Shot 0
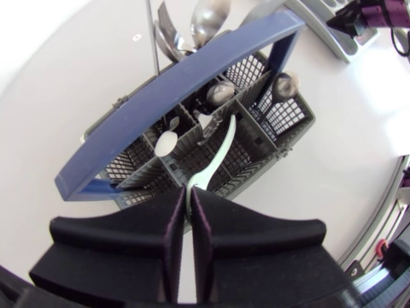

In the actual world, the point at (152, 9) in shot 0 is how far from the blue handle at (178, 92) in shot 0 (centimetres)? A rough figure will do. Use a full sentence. The real-world distance between the point at (152, 9) in shot 0 and the blue handle at (178, 92) in shot 0 is approximately 41 cm.
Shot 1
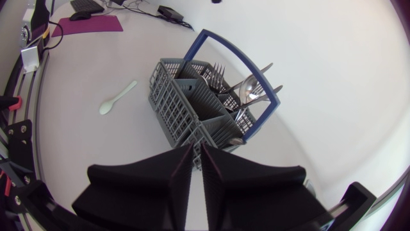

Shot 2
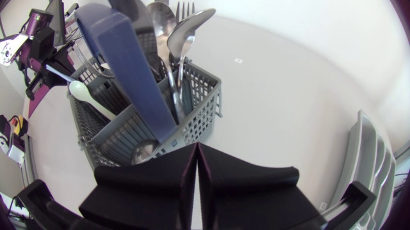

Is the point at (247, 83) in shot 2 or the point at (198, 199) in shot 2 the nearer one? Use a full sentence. In the comparison between the point at (247, 83) in shot 2 and the point at (198, 199) in shot 2, the closer to the camera is the point at (198, 199) in shot 2.
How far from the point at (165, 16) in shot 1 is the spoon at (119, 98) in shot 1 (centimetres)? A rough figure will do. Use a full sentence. distance from the spoon at (119, 98) in shot 1 to the point at (165, 16) in shot 1 is roughly 90 cm
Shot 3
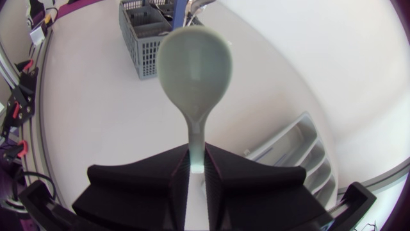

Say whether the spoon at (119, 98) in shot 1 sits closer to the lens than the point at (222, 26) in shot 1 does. Yes.
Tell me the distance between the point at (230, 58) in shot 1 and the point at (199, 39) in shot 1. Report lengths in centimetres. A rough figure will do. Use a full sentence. distance from the point at (230, 58) in shot 1 to the point at (199, 39) in shot 1 is roughly 60 cm
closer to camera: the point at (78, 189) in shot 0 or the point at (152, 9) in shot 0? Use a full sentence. Weighing the point at (78, 189) in shot 0 against the point at (152, 9) in shot 0 for camera distance, the nearer is the point at (78, 189) in shot 0.
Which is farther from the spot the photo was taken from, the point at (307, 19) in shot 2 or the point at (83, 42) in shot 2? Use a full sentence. Out of the point at (307, 19) in shot 2 and the point at (83, 42) in shot 2, the one further from the camera is the point at (83, 42) in shot 2.
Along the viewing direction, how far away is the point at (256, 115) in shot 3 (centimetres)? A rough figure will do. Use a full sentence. The distance from the camera to the point at (256, 115) in shot 3 is 35 cm.
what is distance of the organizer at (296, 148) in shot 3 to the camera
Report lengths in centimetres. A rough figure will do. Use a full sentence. Seen from the camera, the organizer at (296, 148) in shot 3 lies at a depth of 33 cm.
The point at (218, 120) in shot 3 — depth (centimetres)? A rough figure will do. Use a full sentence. Relative to the camera, the point at (218, 120) in shot 3 sits at a depth of 32 cm.
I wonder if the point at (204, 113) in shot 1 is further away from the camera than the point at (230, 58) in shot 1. No.
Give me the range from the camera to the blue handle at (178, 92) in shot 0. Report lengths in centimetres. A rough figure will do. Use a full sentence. The distance from the camera to the blue handle at (178, 92) in shot 0 comes out to 9 cm.
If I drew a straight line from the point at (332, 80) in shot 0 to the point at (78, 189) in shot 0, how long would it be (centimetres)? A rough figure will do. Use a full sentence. Measured point to point, the point at (332, 80) in shot 0 and the point at (78, 189) in shot 0 are 44 cm apart.
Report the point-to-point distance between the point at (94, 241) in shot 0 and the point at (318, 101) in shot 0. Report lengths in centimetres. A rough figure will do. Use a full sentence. Going straight from the point at (94, 241) in shot 0 to the point at (318, 101) in shot 0 covers 38 cm.
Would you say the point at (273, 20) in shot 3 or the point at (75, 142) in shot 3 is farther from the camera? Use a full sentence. Comparing the point at (273, 20) in shot 3 with the point at (75, 142) in shot 3, the object at greater depth is the point at (273, 20) in shot 3.
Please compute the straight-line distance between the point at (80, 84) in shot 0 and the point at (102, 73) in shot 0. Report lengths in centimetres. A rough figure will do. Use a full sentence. The actual distance between the point at (80, 84) in shot 0 and the point at (102, 73) in shot 0 is close to 6 cm.
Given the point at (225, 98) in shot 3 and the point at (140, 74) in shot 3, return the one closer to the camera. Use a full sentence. Looking at the point at (225, 98) in shot 3 and the point at (140, 74) in shot 3, what sits nearer the lens is the point at (140, 74) in shot 3.
